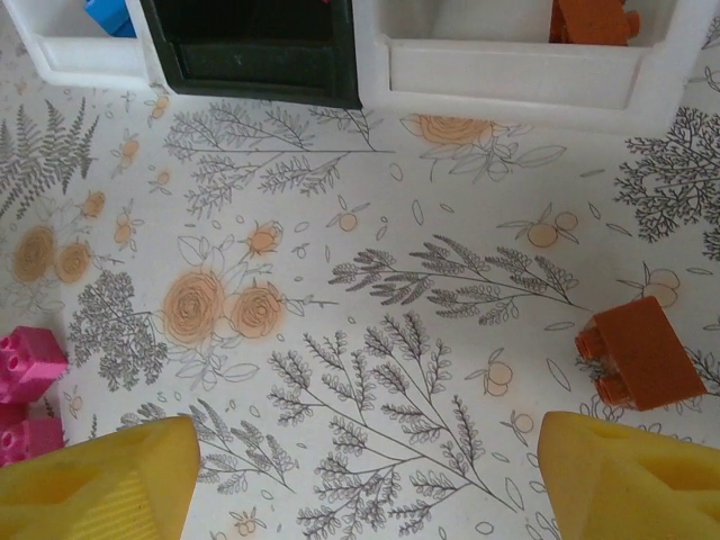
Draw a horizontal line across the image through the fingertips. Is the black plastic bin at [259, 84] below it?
no
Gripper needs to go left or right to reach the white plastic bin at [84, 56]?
left
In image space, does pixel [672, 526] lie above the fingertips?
no
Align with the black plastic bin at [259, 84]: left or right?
left
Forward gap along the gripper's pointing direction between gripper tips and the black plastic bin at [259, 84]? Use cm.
16.9cm
